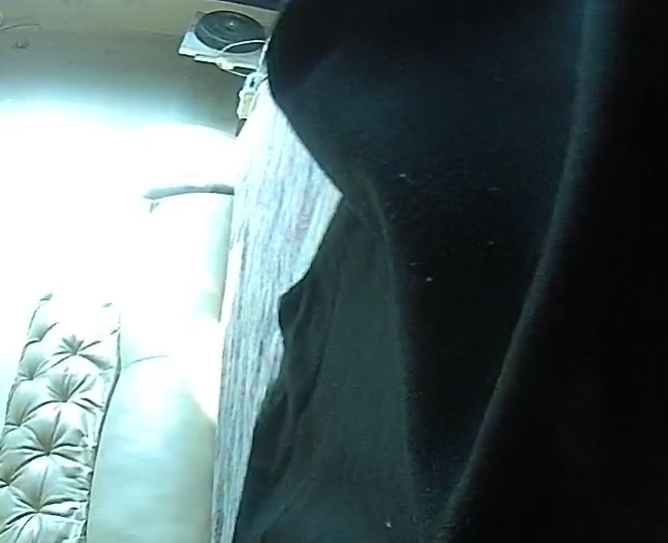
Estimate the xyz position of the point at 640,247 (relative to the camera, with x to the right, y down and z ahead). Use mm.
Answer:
(44, -5, 82)

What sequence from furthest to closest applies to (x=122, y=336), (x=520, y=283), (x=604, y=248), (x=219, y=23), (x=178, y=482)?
(x=219, y=23) → (x=122, y=336) → (x=178, y=482) → (x=520, y=283) → (x=604, y=248)

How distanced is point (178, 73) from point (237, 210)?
1.607 metres

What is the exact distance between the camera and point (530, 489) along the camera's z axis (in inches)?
3.80

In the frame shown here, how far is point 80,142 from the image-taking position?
246.5 cm

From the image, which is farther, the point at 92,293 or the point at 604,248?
the point at 92,293

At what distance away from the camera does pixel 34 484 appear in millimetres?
1285

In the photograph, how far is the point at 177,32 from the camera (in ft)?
10.590

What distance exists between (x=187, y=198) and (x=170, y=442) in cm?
80.5

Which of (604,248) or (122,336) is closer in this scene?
(604,248)

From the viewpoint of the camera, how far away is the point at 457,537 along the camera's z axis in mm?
104

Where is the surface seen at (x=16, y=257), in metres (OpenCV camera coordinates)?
(-1.126, -0.106, 1.995)

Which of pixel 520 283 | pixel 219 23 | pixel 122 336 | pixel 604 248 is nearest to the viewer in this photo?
pixel 604 248

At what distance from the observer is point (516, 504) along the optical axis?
9.8cm

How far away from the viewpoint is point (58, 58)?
2.952 metres

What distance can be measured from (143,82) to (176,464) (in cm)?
215.1

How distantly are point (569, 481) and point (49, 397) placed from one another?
5.163 ft

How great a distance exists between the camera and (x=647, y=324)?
0.273 ft

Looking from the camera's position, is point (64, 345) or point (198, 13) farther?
point (198, 13)

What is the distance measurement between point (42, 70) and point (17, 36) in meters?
0.516

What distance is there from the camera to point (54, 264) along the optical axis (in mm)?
1842

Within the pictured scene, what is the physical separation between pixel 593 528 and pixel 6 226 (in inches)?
93.74

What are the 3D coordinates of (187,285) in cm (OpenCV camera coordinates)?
(-39.2, 2.6, 162.5)
